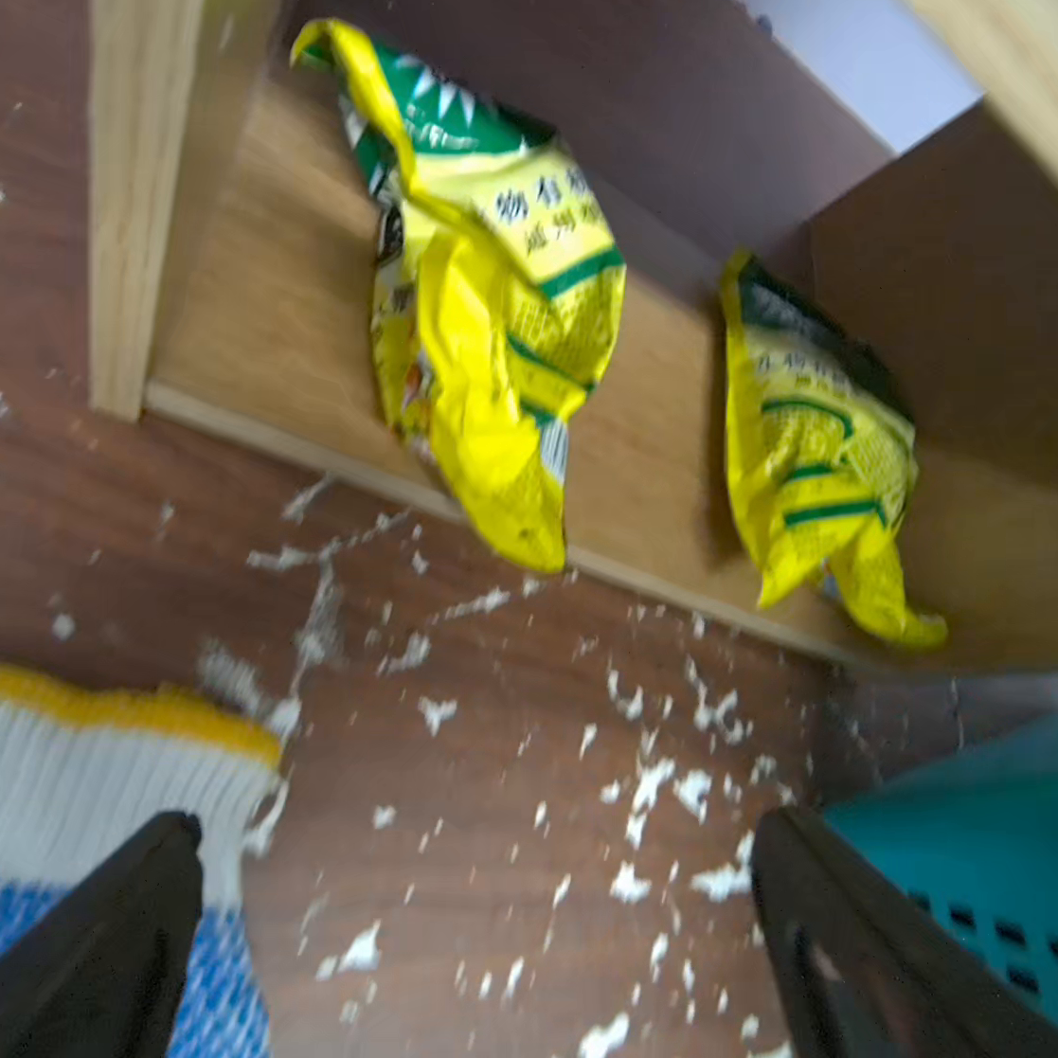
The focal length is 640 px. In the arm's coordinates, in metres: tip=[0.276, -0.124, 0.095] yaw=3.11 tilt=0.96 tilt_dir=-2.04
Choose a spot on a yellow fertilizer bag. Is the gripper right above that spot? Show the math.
Yellow fertilizer bag: pixel (501, 266)
Where the gripper would land: (298, 801)
Gap right in the image ≈ 0.019 m
Gap up in the image ≈ 0.116 m
Image right, in the arm's axes = (cos(yaw), sin(yaw)) = (cos(3.11), sin(3.11)) = (-1.000, 0.032)
Image up, in the arm's axes = (-sin(yaw), cos(yaw)) = (-0.032, -1.000)
Move = gap right · image right + gap up · image up = 0.019 · (-1.000, 0.032) + 0.116 · (-0.032, -1.000) = (-0.023, -0.115) m
Target = tip + move = (0.276, -0.124) + (-0.023, -0.115) = (0.253, -0.239) m
Distance to move = √((-0.023)² + (-0.115)²) = 0.117 m
Lined up (within 0.02 m)? 0.117 ≥ 0.02, so no
